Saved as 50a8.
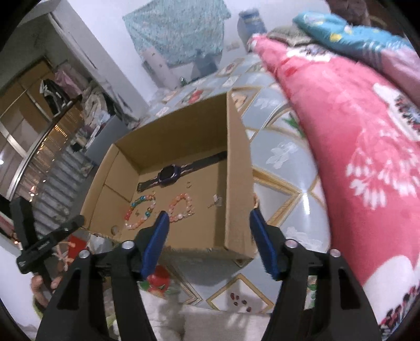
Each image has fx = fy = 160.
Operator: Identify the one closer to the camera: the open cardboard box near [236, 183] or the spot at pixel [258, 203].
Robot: The open cardboard box near [236, 183]
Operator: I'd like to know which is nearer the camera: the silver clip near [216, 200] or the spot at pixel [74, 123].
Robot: The silver clip near [216, 200]
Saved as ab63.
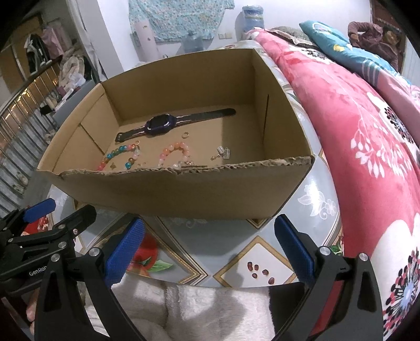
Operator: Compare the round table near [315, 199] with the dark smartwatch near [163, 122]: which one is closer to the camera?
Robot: The round table
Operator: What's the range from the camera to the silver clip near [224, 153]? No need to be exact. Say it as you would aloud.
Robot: Twenty-three centimetres
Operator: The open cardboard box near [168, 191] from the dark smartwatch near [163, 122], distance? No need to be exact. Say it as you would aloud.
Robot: Nineteen centimetres
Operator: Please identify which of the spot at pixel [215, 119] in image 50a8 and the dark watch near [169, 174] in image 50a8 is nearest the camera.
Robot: The spot at pixel [215, 119] in image 50a8
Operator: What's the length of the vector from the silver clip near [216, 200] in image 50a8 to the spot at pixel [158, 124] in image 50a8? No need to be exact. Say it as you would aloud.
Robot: Eighteen centimetres
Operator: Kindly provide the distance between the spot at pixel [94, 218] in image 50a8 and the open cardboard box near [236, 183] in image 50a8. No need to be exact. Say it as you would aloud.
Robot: Twenty-nine centimetres
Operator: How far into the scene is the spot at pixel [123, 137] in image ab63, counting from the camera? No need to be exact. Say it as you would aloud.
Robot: Twenty-eight centimetres
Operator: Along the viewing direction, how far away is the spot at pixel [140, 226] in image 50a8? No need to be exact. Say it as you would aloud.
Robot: Thirty-one centimetres
